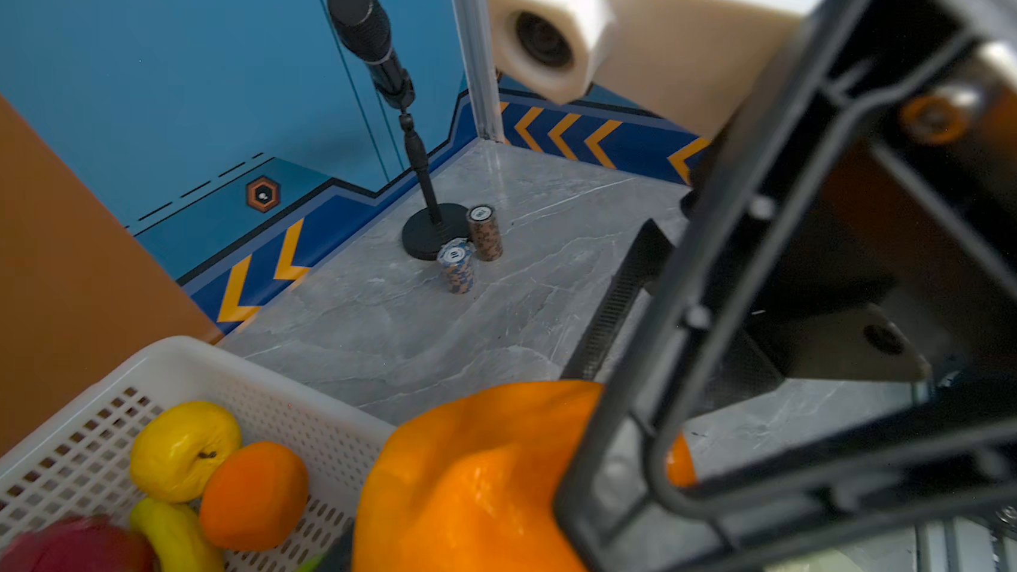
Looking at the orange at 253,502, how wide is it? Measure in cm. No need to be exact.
8
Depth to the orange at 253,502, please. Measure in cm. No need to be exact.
32
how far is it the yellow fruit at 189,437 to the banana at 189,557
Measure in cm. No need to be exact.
9
